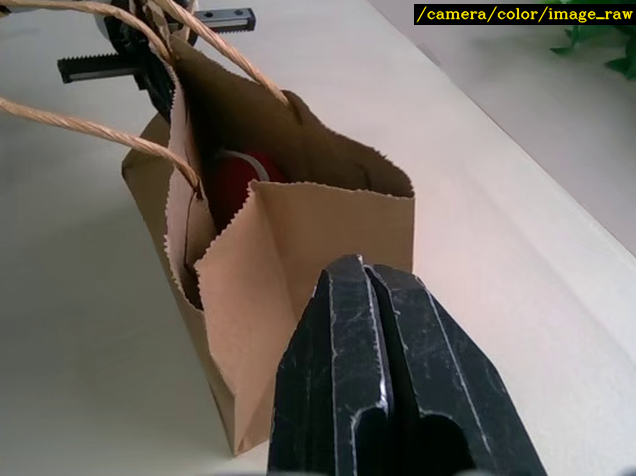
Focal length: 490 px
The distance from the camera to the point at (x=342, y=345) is sixty-six millimetres.
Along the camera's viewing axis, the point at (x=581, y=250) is three hundred nine millimetres out.
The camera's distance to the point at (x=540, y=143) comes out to three hundred seventy-three millimetres.
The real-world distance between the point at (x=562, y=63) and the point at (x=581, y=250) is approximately two hundred twenty-two millimetres.
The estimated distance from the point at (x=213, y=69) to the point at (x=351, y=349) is one hundred sixty-three millimetres.
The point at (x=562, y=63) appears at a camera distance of four hundred thirty-seven millimetres.
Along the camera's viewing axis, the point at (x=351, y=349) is sixty-five millimetres out.
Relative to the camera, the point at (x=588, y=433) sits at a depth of two hundred thirty-nine millimetres.
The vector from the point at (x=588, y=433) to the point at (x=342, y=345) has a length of two hundred thirty-three millimetres.
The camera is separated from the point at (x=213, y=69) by one hundred ninety-six millimetres.
